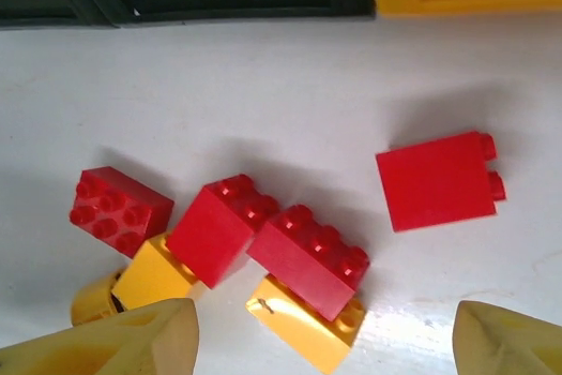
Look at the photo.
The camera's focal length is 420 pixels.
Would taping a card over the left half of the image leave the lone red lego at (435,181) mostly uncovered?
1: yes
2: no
1

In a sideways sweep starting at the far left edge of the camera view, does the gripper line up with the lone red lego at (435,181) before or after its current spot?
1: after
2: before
1

